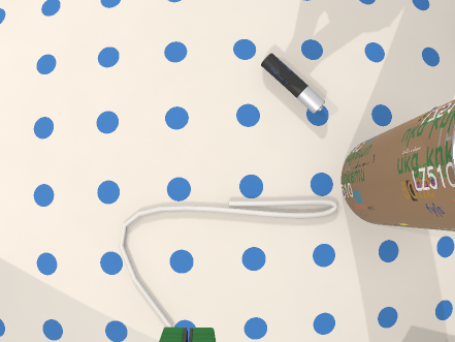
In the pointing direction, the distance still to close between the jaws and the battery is 0.151 m.
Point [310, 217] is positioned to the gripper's right.
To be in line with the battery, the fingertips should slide 0.052 m to the right.
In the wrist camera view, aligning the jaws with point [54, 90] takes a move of 0.098 m to the left and 0.056 m up.
